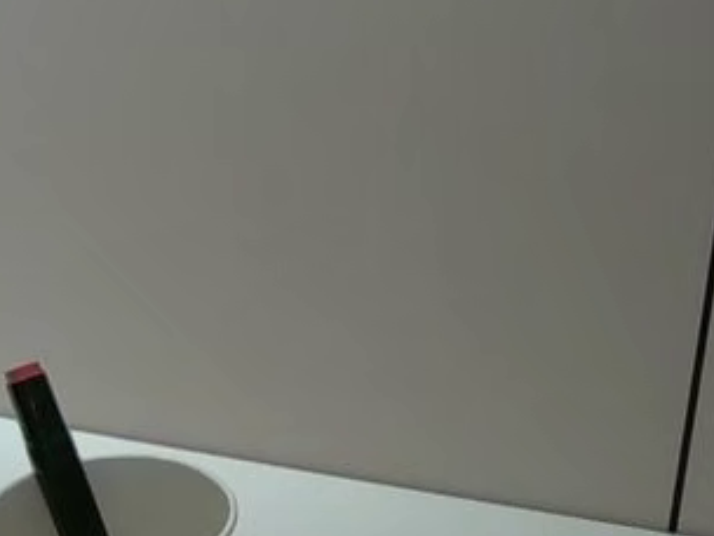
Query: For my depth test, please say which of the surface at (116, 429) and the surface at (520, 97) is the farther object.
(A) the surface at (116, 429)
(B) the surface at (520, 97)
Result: A
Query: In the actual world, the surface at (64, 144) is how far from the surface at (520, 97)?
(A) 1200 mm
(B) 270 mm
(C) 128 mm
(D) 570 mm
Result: B
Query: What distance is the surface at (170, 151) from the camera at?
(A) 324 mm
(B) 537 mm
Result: B
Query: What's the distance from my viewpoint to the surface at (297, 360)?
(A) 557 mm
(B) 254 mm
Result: A
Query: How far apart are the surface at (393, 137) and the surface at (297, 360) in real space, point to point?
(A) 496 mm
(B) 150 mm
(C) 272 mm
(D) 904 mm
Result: B
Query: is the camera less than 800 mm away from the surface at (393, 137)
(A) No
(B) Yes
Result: B
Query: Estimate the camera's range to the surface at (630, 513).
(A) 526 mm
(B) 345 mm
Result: A
